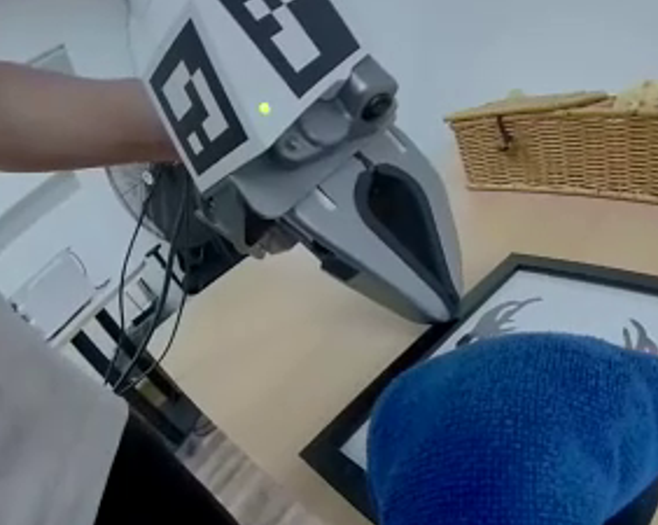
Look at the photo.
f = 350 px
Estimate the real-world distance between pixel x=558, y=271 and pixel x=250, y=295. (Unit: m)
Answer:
0.360 m.
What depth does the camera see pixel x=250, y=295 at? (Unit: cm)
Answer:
46.4 cm.
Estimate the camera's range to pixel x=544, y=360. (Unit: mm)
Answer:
66 mm.
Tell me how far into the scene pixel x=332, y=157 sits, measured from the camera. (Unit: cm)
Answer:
18.8 cm.
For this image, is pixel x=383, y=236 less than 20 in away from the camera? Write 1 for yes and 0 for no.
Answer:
1
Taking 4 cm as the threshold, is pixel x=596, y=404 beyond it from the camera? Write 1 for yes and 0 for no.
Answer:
1
